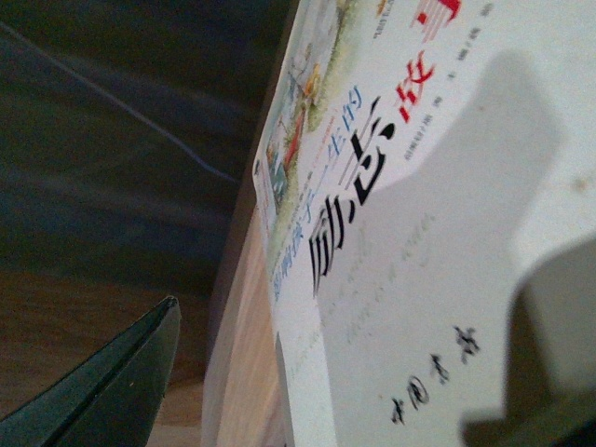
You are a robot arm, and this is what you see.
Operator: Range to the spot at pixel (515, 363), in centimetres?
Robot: 6.4cm
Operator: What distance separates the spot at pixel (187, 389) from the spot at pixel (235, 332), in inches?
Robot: 5.4in
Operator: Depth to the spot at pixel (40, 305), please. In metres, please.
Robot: 0.391m
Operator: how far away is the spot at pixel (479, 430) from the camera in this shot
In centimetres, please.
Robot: 6.8cm
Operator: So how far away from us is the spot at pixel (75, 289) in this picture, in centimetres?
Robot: 43.0cm
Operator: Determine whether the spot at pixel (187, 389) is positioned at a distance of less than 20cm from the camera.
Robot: no
